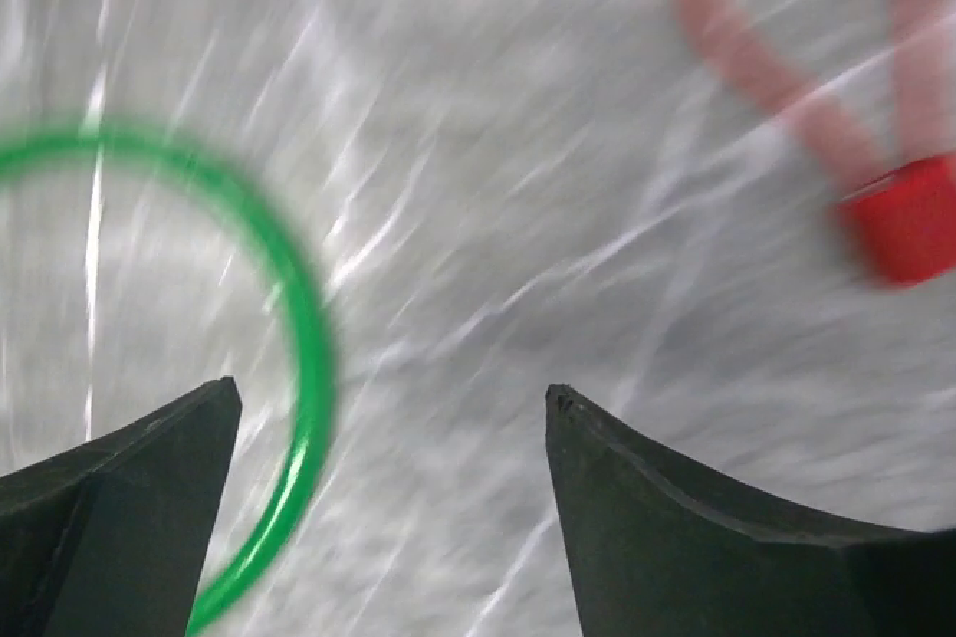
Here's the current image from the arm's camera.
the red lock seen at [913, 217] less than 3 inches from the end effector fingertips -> No.
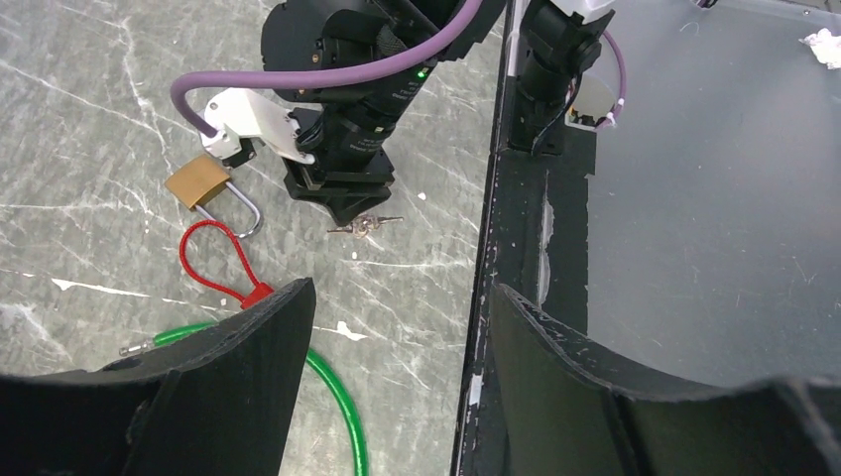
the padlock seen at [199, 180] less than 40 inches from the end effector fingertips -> Yes.
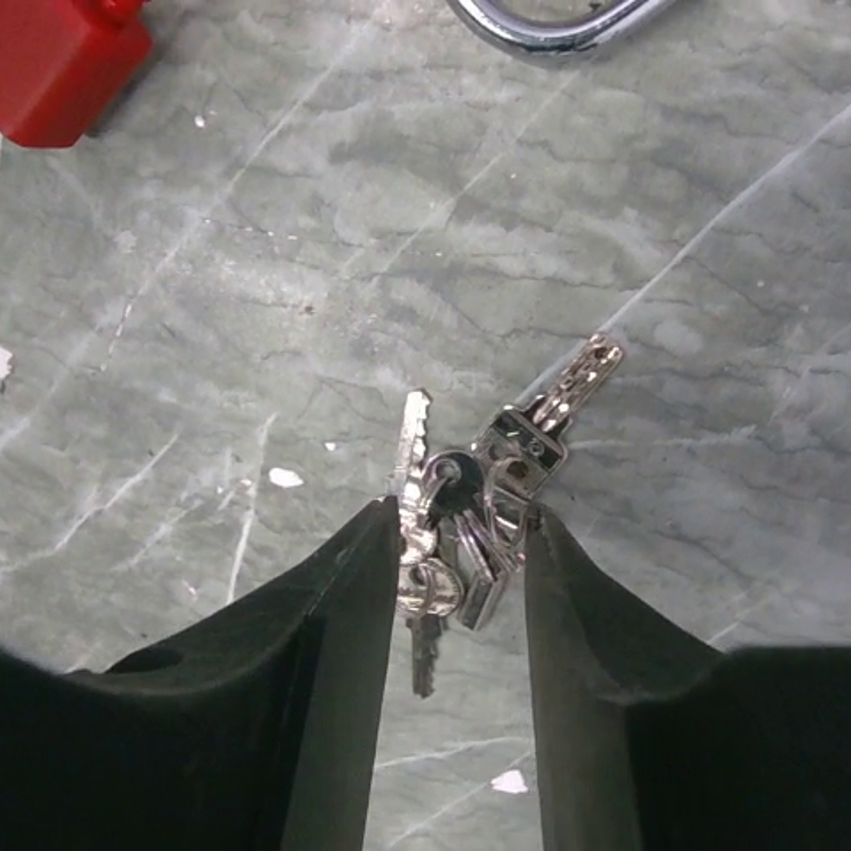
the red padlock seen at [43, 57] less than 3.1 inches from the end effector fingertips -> No.
